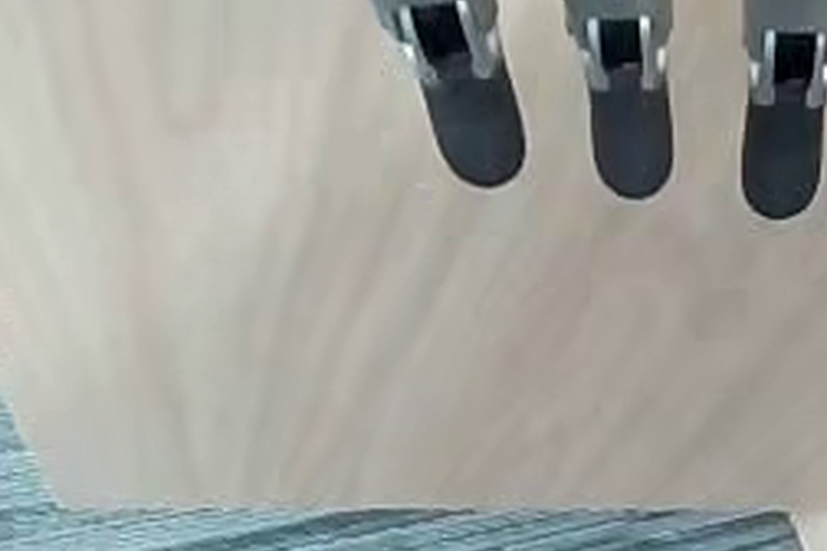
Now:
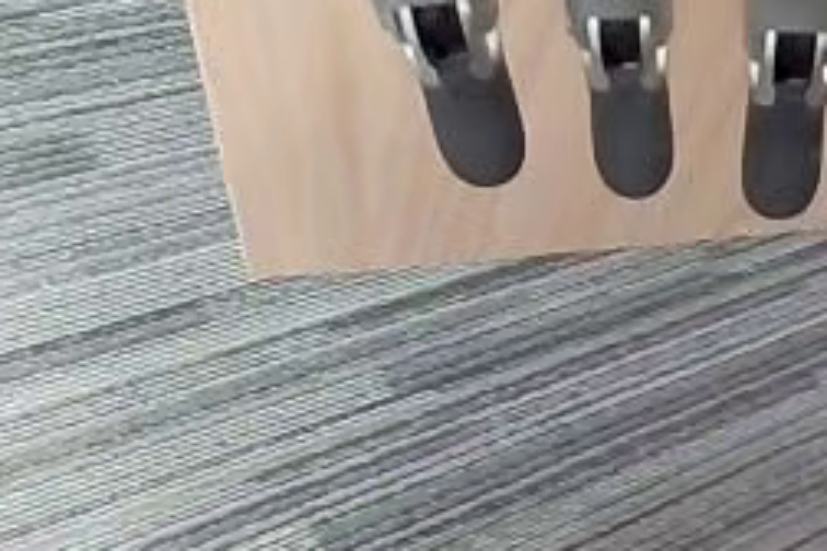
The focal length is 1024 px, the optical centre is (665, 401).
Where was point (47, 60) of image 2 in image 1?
out of view
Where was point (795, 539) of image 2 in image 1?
out of view
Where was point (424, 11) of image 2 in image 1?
on the gripper
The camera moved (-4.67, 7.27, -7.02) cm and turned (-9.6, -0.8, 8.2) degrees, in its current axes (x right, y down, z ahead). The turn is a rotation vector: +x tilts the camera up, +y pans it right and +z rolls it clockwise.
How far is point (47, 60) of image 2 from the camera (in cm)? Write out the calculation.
In image 1: out of view, so can't triangulate
Depth ~ 63.4 cm
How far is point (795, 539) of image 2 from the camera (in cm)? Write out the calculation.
In image 1: out of view, so can't triangulate
Depth ~ 65.6 cm
